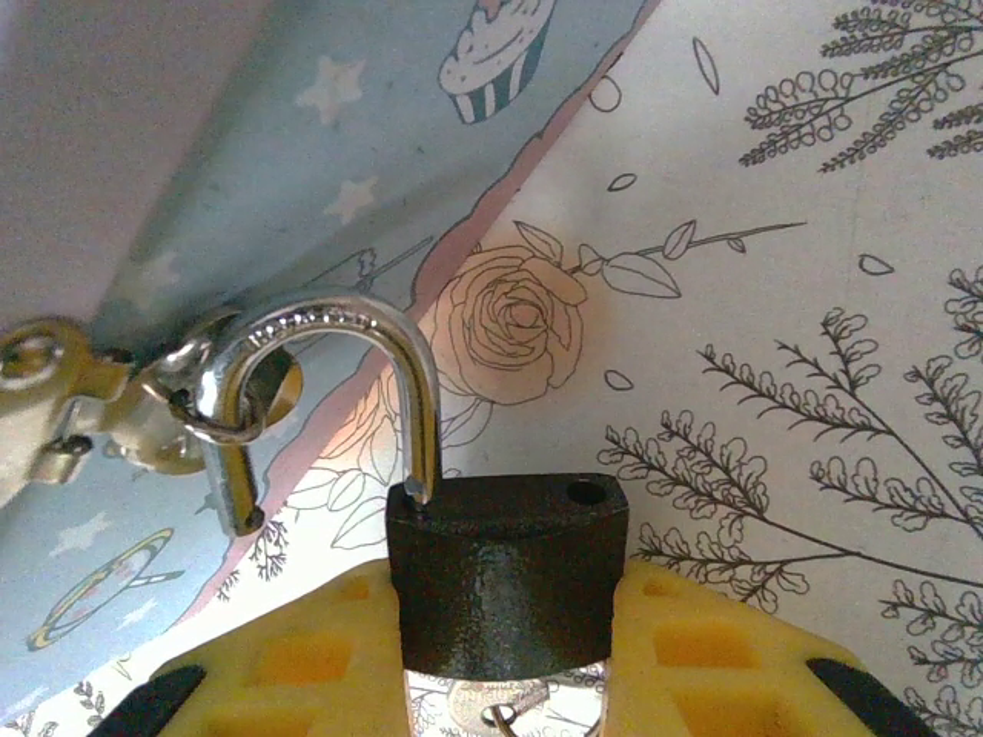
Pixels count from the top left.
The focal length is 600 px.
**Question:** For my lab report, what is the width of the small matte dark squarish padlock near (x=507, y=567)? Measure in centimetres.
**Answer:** Probably around 3.2 cm.

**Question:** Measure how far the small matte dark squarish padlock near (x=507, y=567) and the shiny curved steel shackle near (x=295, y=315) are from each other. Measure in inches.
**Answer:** ~1.6 in

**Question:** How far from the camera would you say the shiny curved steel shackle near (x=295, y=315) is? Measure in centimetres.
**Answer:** That's 7.0 cm.

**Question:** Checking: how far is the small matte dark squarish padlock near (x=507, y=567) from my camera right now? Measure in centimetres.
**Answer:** 7.9 cm from the camera.

